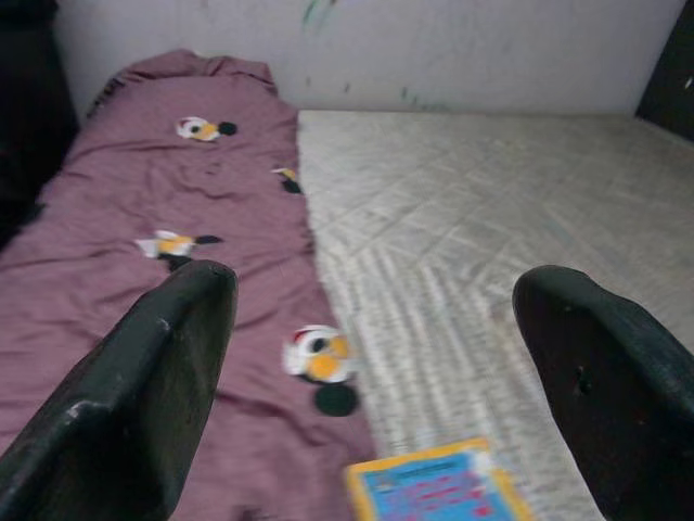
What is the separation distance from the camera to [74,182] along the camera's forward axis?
2.641 feet

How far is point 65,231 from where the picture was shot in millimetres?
688

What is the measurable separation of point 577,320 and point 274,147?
965 millimetres

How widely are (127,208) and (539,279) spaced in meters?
0.784

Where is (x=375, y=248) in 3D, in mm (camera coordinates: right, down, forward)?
(44, -23, 746)

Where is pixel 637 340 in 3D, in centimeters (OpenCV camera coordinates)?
(4.3, 1.2, 6.5)

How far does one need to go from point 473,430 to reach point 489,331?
0.528 ft

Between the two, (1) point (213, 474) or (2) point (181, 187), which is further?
(2) point (181, 187)

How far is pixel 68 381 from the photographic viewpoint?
0.060 meters

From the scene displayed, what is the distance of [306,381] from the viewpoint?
1.615ft

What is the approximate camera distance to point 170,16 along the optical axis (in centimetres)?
111.3

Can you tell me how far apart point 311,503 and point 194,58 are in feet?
3.721

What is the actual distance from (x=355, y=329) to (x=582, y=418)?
0.519 metres

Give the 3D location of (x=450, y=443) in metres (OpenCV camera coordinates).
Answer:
(0.106, 0.191, 0.464)

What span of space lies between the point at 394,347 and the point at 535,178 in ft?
2.177

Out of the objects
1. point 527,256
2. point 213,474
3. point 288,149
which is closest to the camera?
point 213,474

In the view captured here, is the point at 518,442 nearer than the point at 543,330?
No

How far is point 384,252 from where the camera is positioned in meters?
0.738

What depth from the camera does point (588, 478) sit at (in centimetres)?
7.7

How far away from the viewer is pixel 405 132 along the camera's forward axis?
119.6 centimetres

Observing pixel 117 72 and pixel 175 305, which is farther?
pixel 117 72

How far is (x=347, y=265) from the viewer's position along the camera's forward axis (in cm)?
70.2

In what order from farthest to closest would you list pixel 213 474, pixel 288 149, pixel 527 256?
pixel 288 149
pixel 527 256
pixel 213 474
